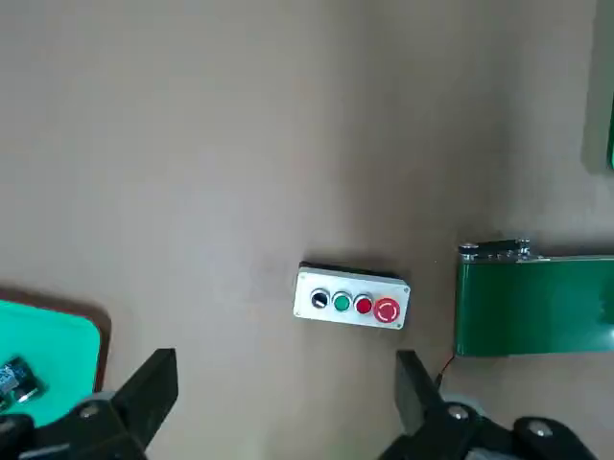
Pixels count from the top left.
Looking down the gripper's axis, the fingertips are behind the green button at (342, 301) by 39 cm.
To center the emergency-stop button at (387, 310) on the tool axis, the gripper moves 12 cm to the right and 11 cm down.
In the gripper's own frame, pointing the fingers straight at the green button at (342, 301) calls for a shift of 5 cm to the right and 10 cm down.
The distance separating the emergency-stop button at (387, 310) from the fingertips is 41 cm.
